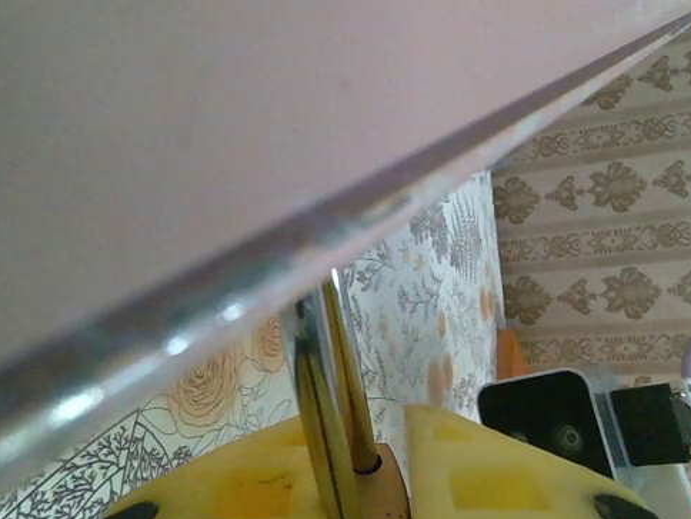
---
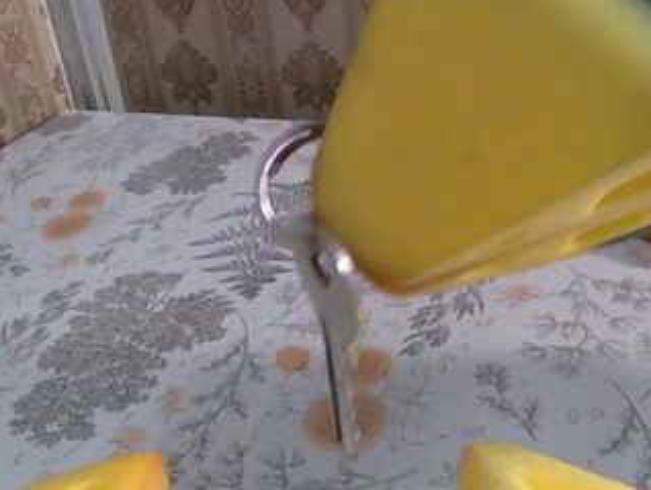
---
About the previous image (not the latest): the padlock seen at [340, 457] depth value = 6.2 cm.
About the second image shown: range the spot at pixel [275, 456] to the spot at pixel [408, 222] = 31.2 cm.
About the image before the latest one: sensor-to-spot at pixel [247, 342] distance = 20.3 cm.
